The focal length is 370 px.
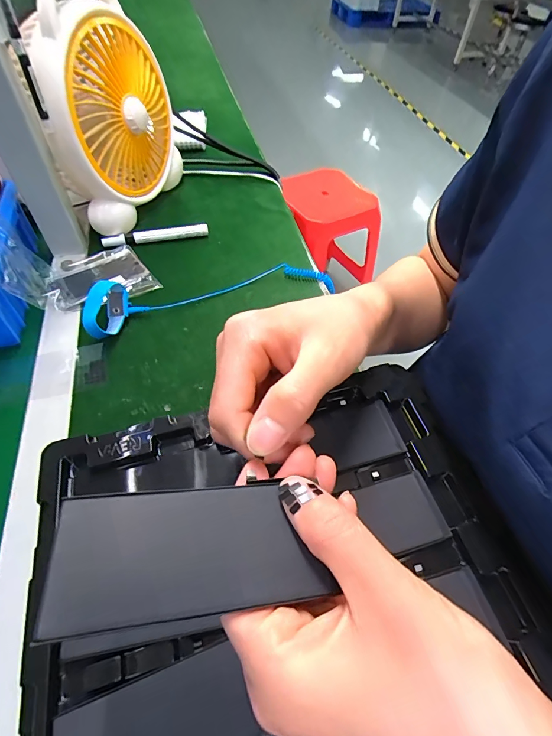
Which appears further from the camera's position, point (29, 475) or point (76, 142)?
point (76, 142)

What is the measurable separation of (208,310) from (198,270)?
0.236 ft

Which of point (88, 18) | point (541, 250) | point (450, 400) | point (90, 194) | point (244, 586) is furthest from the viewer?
point (90, 194)

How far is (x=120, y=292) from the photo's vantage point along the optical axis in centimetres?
41.7

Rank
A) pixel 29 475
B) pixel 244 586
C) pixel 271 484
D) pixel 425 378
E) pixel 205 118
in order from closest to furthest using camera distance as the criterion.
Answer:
pixel 244 586 → pixel 271 484 → pixel 425 378 → pixel 29 475 → pixel 205 118

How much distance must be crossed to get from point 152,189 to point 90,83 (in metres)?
0.15

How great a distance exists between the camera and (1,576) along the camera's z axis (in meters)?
0.27

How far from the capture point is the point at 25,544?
0.868 ft

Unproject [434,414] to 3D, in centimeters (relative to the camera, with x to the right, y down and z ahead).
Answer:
(11.8, 3.5, 27.5)

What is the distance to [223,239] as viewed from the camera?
1.718 feet

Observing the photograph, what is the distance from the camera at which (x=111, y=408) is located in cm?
35.8

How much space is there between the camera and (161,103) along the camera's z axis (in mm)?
524

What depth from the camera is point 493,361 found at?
0.20m

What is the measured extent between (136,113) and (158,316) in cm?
28.0

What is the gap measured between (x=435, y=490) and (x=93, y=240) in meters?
0.50

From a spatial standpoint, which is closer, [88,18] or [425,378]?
[425,378]

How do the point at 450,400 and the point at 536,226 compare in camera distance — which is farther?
the point at 450,400

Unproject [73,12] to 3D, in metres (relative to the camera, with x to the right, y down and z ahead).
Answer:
(-0.210, -0.368, 0.382)

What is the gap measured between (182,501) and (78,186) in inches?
18.64

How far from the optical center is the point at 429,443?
0.26m

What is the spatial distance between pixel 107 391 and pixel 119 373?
23mm

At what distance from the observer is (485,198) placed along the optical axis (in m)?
0.23

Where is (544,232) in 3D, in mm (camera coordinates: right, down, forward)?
(135, -68, 186)
